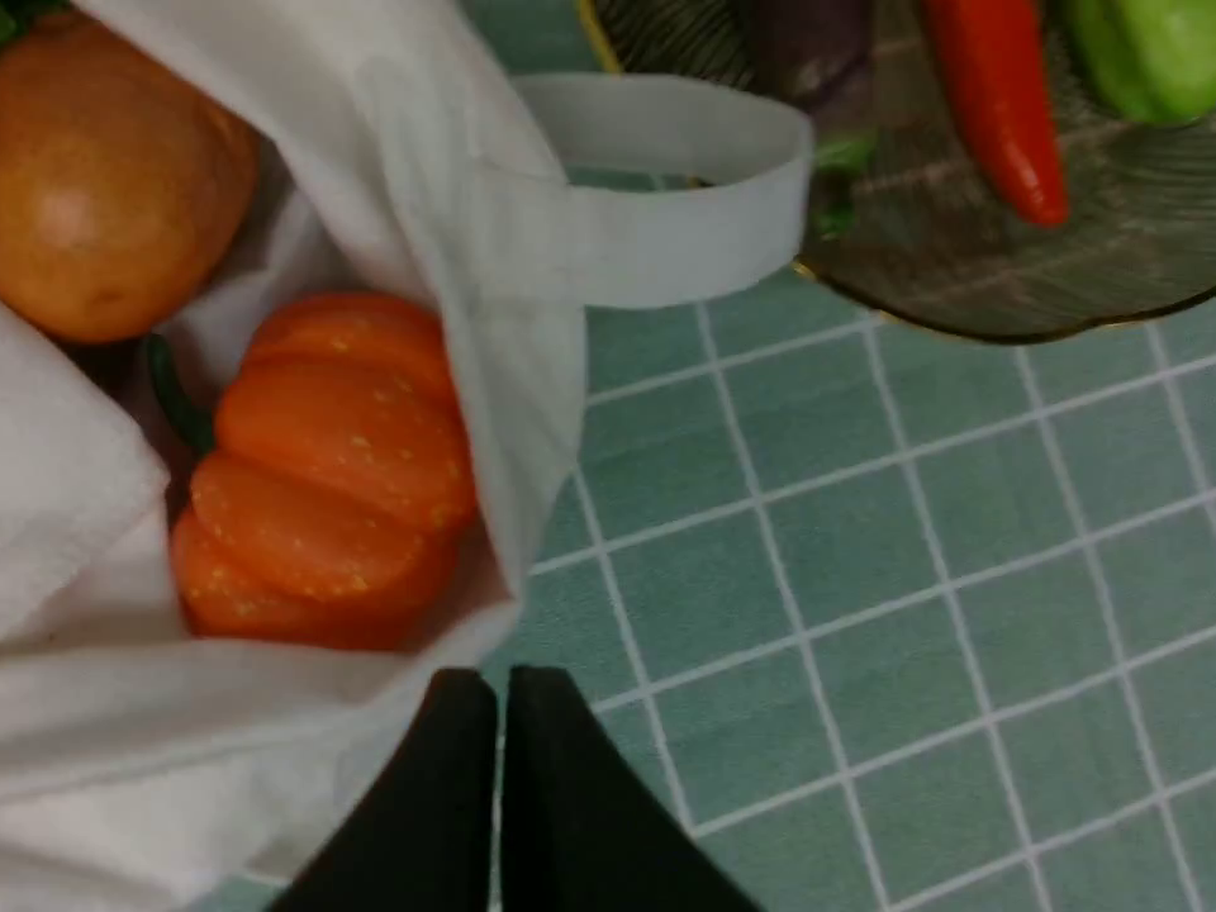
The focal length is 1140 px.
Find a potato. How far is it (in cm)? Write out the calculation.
Pixel: (88, 177)
Opposite edges: (2, 301), (168, 69)
Size in pixels = √((168 − 2)² + (301 − 69)²) = 285 px
Actual size ≈ 5.4 cm
Depth = focal length × actual size ÷ size in pixels = 1140 × 5.4 ÷ 285 = 21.6 cm
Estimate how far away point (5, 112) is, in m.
0.210
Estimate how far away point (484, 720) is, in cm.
10.2
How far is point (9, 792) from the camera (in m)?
0.190
